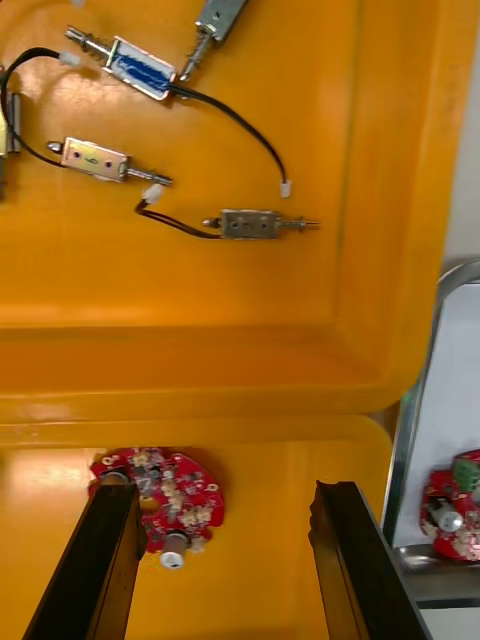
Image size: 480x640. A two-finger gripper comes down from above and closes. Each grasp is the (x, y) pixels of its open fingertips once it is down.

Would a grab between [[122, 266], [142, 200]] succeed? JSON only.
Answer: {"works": false, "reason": "misses"}

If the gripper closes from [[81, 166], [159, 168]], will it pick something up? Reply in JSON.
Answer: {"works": false, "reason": "too_narrow"}

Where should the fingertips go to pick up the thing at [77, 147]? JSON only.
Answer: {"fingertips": [[115, 202], [128, 131]]}

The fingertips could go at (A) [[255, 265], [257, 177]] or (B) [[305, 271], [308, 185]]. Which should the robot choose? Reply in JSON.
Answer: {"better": "A", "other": "slips"}

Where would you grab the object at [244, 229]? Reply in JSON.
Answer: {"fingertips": [[266, 254], [268, 189]]}

